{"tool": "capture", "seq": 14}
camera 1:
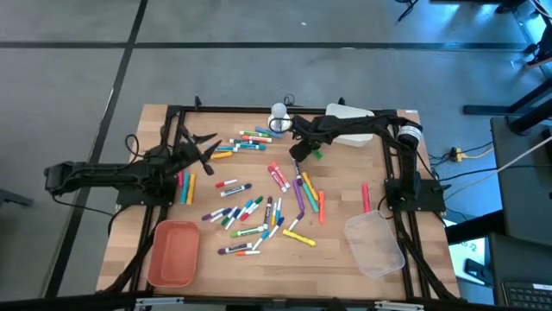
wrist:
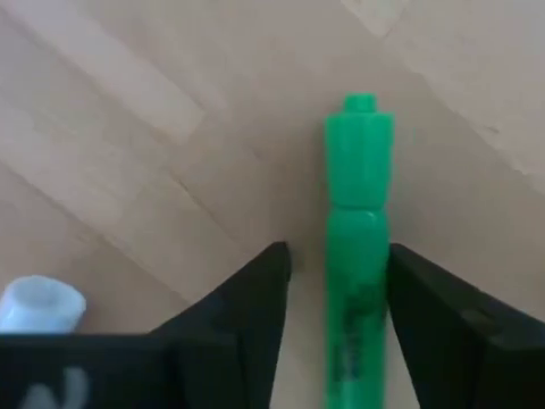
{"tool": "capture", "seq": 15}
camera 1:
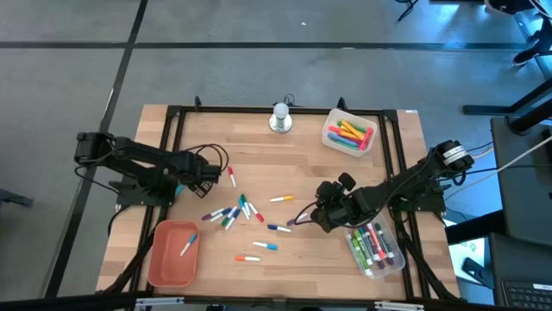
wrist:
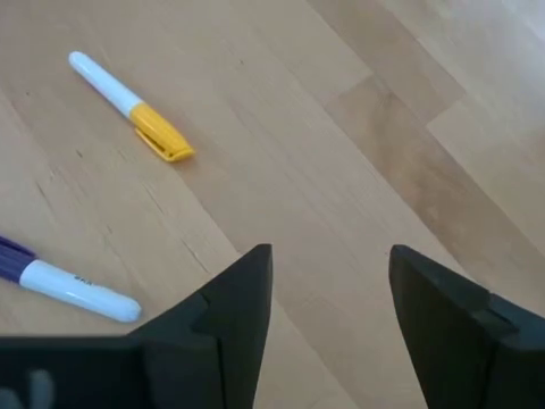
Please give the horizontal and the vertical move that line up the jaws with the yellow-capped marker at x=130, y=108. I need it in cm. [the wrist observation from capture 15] left by 10 cm, up by 3 cm
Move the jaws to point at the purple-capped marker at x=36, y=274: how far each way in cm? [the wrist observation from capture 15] left by 12 cm, down by 3 cm
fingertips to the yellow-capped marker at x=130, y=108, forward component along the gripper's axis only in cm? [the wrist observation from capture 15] approximately 10 cm
